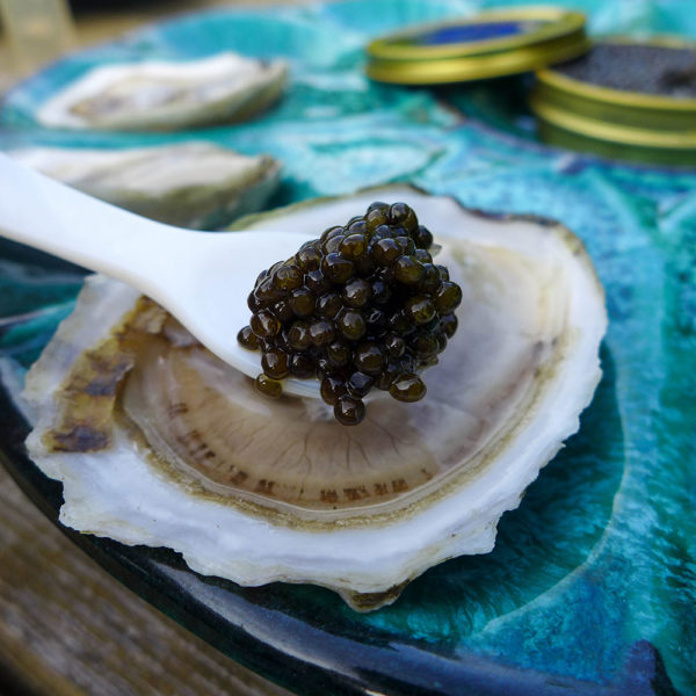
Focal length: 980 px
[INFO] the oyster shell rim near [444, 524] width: 5.3 cm
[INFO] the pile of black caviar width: 2.3 cm
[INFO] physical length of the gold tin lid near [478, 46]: 5.4 cm
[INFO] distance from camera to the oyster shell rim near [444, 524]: 11.7 cm
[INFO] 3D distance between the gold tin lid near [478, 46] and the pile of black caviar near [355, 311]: 13.9 cm
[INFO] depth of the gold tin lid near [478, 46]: 23.5 cm
